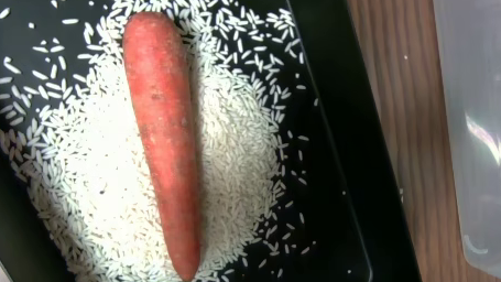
distance from camera to the carrot?
a. 156 millimetres b. 257 millimetres
a.
Need the carrot's length.
a. 134 millimetres b. 484 millimetres c. 255 millimetres
a.
The carrot: how wide?
24 millimetres
